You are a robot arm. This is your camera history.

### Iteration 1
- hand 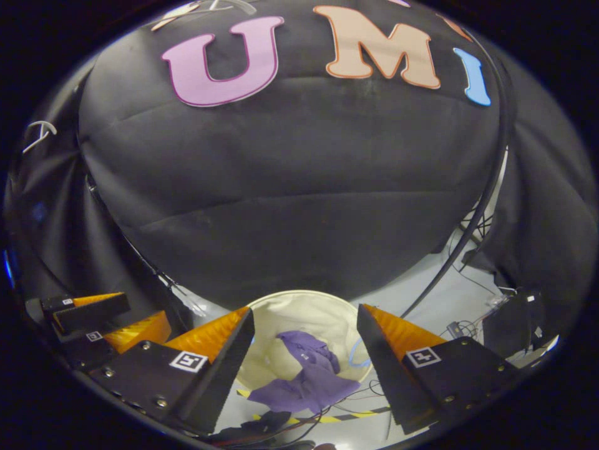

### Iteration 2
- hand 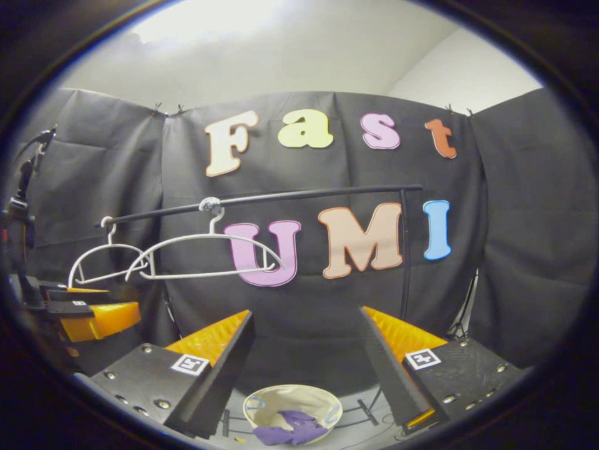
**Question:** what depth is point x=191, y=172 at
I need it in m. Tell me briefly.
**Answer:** Somewhere near 0.775 meters.

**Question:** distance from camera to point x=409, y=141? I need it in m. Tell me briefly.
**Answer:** Its depth is about 0.795 meters.

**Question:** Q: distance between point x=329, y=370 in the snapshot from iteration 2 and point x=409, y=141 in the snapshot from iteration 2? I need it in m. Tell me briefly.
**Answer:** About 1.365 meters.

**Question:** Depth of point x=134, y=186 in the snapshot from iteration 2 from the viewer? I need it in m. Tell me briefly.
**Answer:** That's 0.615 meters.

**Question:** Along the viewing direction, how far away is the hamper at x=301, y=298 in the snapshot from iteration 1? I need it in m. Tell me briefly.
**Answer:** Looks like 0.466 meters.

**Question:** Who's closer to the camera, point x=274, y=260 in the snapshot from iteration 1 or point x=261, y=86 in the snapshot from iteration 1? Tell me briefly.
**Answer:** Point x=261, y=86 in the snapshot from iteration 1 is nearer the lens.

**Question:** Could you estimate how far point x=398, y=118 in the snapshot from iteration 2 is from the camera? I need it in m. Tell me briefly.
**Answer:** It's roughly 0.806 meters from the lens.

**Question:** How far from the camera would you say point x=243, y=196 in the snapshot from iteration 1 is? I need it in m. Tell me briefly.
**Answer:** Somewhere near 0.508 meters.

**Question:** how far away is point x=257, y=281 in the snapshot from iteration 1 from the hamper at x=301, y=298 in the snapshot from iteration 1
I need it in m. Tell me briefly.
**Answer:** Best guess: 0.314 meters.

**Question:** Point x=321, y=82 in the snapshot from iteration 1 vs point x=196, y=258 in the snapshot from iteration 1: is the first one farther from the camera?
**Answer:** no

